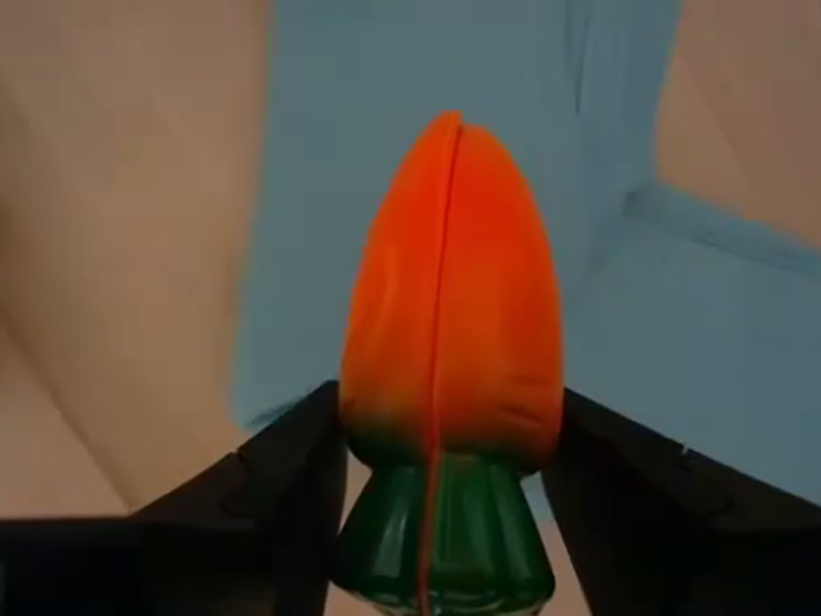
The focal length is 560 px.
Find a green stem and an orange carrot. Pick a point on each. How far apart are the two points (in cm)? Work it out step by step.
Green stem: at (435, 539), depth ≈ 7.9 cm
Orange carrot: at (454, 293), depth ≈ 8.0 cm
Offset in the image plane ≈ 3.5 cm
Depth offset = 8.0 - 7.9 = 0.1 cm
Straight-line distance = sqrt(offset in the image plane^2 + depth offset^2) = sqrt(3.5^2 + 0.1^2) = 3.5 cm
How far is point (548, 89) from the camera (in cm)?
17.2
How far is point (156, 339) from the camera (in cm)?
17.4
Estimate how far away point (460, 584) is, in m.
0.077
